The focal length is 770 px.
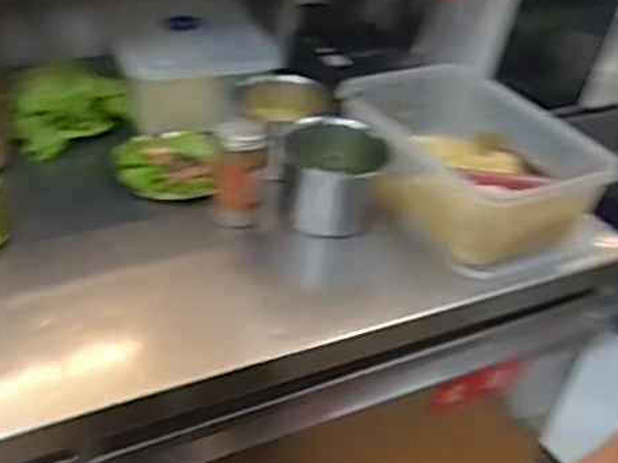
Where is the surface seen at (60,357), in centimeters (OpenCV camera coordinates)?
(-25.2, 12.8, 75.6)

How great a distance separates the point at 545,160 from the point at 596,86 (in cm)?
52.0

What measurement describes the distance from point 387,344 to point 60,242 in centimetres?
40.2

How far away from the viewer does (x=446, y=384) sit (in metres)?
0.977

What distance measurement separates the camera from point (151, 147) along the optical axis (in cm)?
105.7

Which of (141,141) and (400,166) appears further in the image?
(141,141)

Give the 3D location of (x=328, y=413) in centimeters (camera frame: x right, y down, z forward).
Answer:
(2.1, 20.8, 88.4)

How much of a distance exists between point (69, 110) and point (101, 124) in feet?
0.157

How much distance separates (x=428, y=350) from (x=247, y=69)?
1.550 feet

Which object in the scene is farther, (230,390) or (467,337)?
(467,337)

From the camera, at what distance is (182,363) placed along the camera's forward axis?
772 mm

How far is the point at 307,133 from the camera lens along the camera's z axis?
993mm

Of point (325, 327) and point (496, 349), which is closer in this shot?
point (325, 327)

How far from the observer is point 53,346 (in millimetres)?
758

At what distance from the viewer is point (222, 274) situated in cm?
84.8

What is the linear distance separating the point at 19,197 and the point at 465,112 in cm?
62.5

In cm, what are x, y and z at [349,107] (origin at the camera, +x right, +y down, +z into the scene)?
(5.0, -15.8, 101.5)

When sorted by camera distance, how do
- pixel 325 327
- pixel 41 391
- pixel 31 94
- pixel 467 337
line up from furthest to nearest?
pixel 31 94 > pixel 467 337 > pixel 325 327 > pixel 41 391

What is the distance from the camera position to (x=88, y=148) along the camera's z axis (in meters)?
1.027

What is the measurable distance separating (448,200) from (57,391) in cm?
53.1

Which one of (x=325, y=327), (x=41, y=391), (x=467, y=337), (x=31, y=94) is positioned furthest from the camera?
(x=31, y=94)

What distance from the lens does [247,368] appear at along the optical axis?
76.9 cm

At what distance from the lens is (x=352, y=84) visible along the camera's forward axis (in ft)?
3.527
